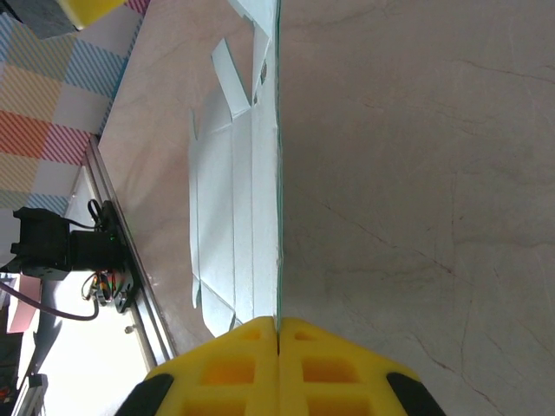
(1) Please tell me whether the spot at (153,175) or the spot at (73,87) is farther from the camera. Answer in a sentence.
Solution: Comparing the spot at (153,175) with the spot at (73,87), the object at greater depth is the spot at (73,87).
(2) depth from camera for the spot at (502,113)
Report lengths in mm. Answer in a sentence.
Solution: In camera coordinates, the spot at (502,113) has a depth of 187 millimetres.
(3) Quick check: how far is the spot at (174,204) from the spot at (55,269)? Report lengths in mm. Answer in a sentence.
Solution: The real-world distance between the spot at (174,204) and the spot at (55,269) is approximately 187 millimetres.
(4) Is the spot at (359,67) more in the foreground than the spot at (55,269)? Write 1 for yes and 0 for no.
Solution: 1
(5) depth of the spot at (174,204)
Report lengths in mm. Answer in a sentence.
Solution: From the lens, the spot at (174,204) is about 433 millimetres away.
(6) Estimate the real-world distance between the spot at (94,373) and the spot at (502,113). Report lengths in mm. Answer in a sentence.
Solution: In the real scene, the spot at (94,373) and the spot at (502,113) are separated by 645 millimetres, point to point.
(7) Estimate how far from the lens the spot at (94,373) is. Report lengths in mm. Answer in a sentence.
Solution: From the lens, the spot at (94,373) is about 554 millimetres away.
